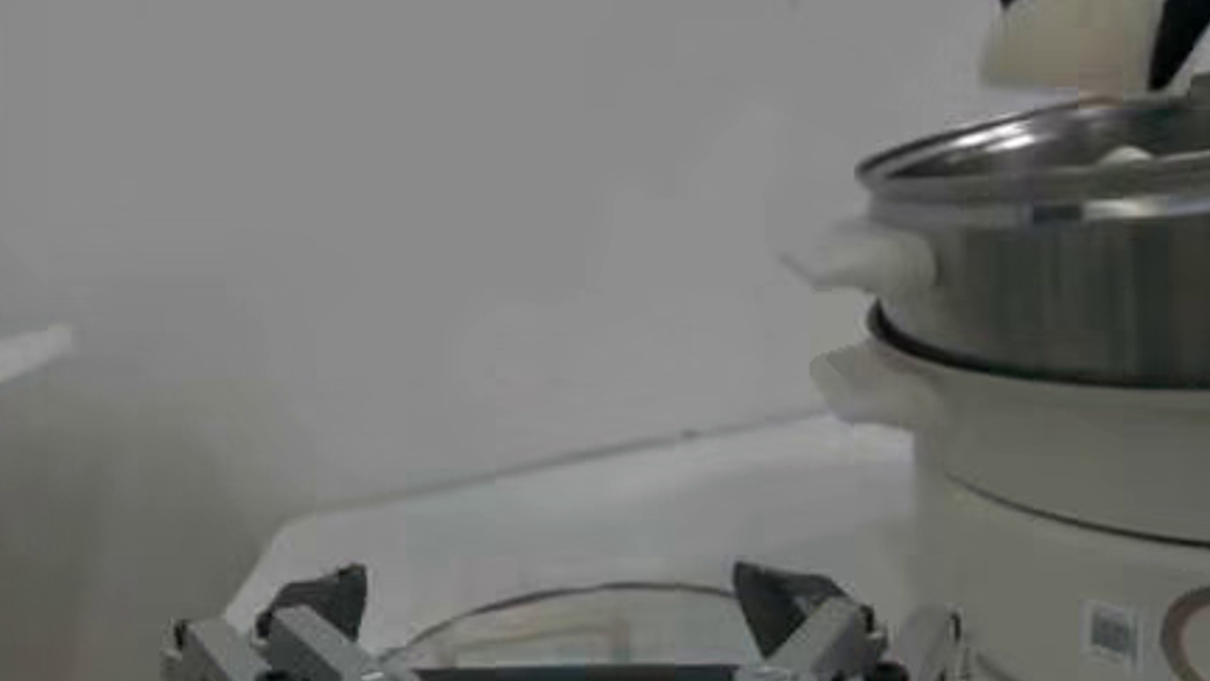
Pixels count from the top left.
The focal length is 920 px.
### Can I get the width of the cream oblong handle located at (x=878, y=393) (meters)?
0.030 m

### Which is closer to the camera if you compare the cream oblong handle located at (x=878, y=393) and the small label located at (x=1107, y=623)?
The small label

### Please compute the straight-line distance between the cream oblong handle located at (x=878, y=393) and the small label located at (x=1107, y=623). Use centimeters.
11.9 cm

